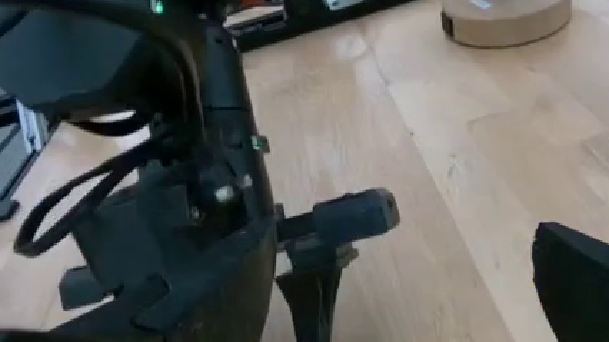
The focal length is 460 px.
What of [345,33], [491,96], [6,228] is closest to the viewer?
[491,96]

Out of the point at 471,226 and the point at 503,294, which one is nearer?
the point at 503,294

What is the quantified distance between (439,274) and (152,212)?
17.8 centimetres

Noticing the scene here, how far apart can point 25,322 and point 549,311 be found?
15.01 inches

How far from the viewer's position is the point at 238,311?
0.083 metres

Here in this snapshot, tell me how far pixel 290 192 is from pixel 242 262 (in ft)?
0.989

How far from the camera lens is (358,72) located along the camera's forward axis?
51.4cm

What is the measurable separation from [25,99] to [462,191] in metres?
0.264

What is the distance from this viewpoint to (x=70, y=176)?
522mm

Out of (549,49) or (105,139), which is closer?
(549,49)

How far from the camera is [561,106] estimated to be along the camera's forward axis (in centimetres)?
36.1

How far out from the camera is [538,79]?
0.398m

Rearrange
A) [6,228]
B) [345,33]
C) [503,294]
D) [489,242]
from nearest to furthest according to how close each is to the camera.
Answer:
[503,294], [489,242], [6,228], [345,33]

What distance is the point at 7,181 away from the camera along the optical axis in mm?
556

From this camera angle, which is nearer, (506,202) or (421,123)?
(506,202)

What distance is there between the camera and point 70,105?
0.550ft

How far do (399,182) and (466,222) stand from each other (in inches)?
2.66

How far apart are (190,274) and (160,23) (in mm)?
114

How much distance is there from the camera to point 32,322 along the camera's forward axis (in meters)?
0.361

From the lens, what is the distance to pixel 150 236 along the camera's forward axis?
0.601ft

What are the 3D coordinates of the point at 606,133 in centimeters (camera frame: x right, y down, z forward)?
(22.7, -2.8, 32.1)

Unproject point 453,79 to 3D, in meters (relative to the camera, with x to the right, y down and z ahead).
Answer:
(0.148, -0.091, 0.441)

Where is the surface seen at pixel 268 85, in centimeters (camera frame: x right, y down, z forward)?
(-4.1, -10.2, 55.5)
